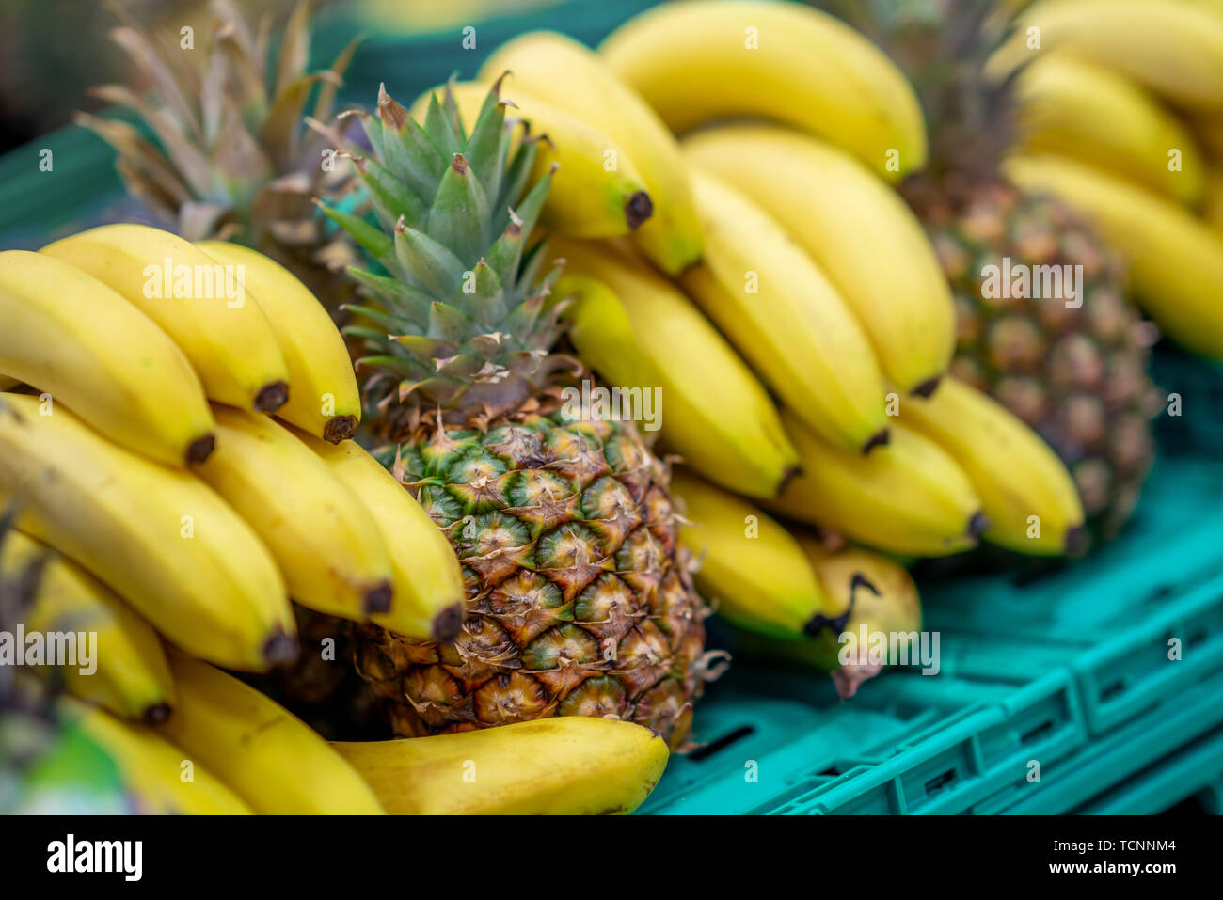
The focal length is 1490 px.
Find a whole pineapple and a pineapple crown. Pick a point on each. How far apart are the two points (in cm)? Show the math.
Whole pineapple: pixel (508, 452), depth ≈ 54.6 cm
Pineapple crown: pixel (452, 260), depth ≈ 54.9 cm
Gap across the image ≈ 7.4 cm
Depth gap = 54.9 - 54.6 = 0.3 cm
Straight-line distance = √(gap across the image² + depth gap²) = √(7.4² + 0.3²) = 7.4 cm
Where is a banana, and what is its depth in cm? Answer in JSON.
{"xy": [515, 769], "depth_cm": 51.5}
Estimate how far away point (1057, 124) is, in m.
0.821
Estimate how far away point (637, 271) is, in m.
0.632
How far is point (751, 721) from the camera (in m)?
0.635
